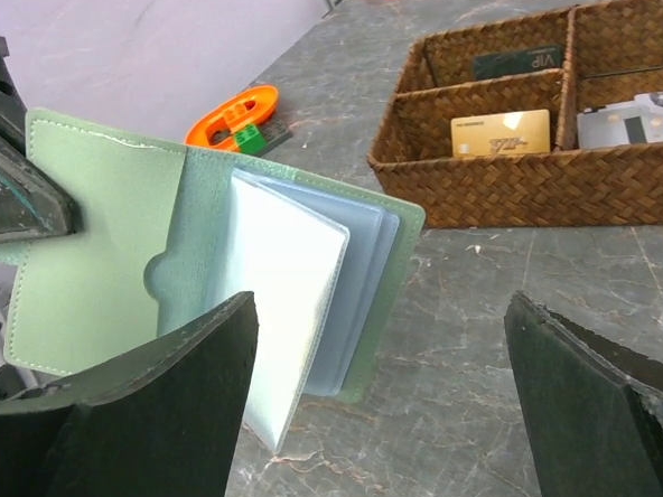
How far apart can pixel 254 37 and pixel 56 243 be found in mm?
731

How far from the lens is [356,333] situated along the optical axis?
20.7 centimetres

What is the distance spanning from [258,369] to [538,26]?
40.7 centimetres

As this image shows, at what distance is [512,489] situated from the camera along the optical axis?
10.67 inches

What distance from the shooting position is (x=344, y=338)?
8.14 inches

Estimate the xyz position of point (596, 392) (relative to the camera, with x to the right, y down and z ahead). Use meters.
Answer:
(0.046, 0.025, 0.080)

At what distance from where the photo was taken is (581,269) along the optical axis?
0.334 metres

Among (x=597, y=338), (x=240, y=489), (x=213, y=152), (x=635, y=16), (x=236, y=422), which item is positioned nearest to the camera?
(x=597, y=338)

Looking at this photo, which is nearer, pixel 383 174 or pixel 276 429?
pixel 276 429

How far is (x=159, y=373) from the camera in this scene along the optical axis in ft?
0.292

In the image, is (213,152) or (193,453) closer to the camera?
(193,453)

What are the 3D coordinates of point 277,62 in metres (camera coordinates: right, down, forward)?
(-0.084, -0.297, 0.782)

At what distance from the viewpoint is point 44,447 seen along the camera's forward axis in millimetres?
60

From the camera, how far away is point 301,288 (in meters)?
0.179

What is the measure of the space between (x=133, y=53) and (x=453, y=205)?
0.567 metres

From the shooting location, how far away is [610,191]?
0.316m

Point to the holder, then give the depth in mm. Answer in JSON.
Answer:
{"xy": [104, 266], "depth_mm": 195}

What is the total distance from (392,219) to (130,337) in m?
0.114
